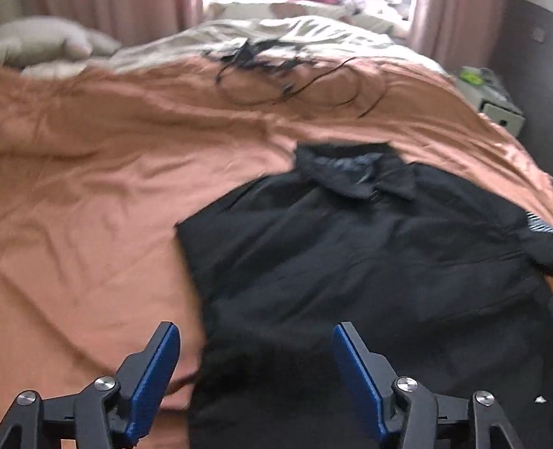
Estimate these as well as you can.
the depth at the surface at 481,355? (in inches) 9.0 in
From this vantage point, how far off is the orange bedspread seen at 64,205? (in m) 0.366 m
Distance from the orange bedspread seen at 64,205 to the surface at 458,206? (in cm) 61.4 cm
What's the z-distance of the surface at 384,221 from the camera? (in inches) 13.8 in
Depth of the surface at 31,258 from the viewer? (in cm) 29.4 cm
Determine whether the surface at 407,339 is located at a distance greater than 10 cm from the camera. yes
